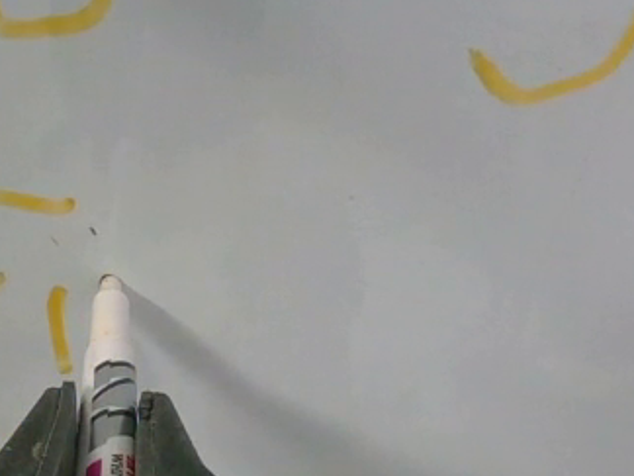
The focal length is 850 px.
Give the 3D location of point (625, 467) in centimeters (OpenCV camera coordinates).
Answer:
(7.9, 6.1, 23.9)

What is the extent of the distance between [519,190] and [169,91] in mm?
74

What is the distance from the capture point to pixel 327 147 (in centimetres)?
17.3

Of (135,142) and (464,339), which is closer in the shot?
(135,142)

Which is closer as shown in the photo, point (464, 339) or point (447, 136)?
point (447, 136)

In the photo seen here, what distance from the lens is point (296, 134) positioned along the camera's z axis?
0.559 feet

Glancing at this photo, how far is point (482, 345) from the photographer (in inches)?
8.20

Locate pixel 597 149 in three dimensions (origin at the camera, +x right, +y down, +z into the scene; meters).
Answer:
(0.053, -0.017, 0.182)

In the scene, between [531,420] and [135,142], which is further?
[531,420]

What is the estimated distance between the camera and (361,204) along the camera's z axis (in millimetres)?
182

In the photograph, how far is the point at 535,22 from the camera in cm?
16.4

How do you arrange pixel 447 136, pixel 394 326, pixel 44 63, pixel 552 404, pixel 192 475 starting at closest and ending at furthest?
pixel 192 475, pixel 44 63, pixel 447 136, pixel 394 326, pixel 552 404

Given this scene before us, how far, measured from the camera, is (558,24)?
16.5cm

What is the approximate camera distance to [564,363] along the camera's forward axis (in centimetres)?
21.5

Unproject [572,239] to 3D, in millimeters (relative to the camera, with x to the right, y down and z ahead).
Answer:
(52, 1, 193)

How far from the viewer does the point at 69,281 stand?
0.183 m

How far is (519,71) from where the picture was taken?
16.9 centimetres

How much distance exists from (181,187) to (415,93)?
0.049 metres

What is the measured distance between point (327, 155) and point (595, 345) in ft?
0.275

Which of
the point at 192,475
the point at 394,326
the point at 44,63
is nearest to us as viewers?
the point at 192,475

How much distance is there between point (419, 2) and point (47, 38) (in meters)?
0.066

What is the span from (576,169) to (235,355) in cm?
8.3
